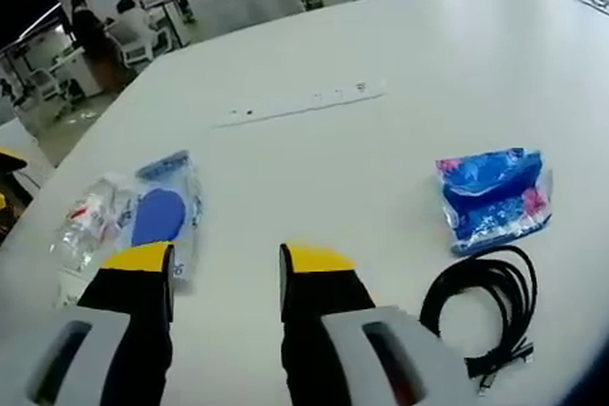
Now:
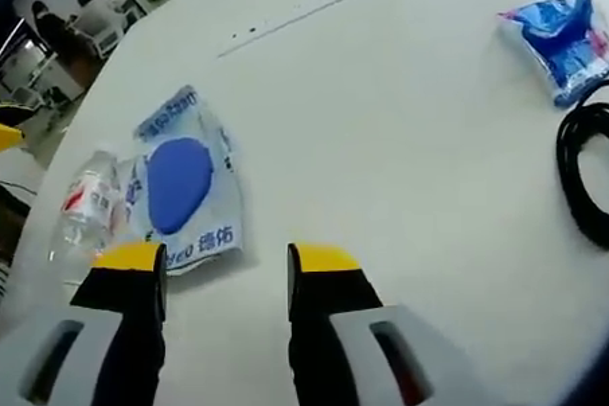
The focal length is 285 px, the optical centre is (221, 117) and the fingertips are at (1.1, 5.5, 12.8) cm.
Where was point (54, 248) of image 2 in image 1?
[54, 243]
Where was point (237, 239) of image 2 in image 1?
[185, 274]
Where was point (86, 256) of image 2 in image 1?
[78, 255]
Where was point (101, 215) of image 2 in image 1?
[95, 229]
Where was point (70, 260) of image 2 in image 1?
[65, 254]
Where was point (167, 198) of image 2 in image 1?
[147, 231]
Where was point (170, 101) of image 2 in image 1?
[167, 158]
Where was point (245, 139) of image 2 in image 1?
[215, 206]
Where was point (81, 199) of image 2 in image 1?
[84, 214]
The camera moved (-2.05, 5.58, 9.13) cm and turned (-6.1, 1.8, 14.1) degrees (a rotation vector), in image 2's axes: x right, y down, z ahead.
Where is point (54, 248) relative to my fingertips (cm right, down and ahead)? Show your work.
Same point in image 1: (54, 243)
Lens distortion: too large to triangulate
Depth by eye ~ 23.4 cm
Right of the camera ~ -17.3 cm
Down from the camera ~ 13.6 cm
Offset = (right, down, depth) - fingertips = (-17.3, 13.6, 23.4) - (1.1, 5.5, 12.8) = (-18.4, 8.1, 10.6) cm
Between the fingers? no
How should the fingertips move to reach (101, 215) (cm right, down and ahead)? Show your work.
Same point in image 1: (95, 229)
Lens distortion: too large to triangulate
Depth by eye ~ 26.9 cm
Right of the camera ~ -12.7 cm
Down from the camera ~ 10.4 cm
Offset = (right, down, depth) - fingertips = (-12.7, 10.4, 26.9) - (1.1, 5.5, 12.8) = (-13.8, 4.9, 14.1) cm
Between the fingers? no
